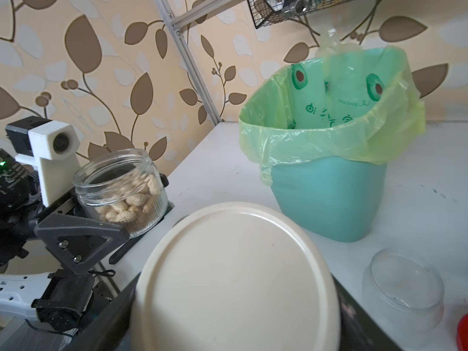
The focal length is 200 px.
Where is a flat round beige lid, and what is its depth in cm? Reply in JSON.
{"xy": [234, 278], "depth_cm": 8.6}
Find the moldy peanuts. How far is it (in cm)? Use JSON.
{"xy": [130, 201], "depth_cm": 19.8}
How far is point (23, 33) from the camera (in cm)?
52.9
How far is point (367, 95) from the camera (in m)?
0.349
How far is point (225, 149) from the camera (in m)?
0.797
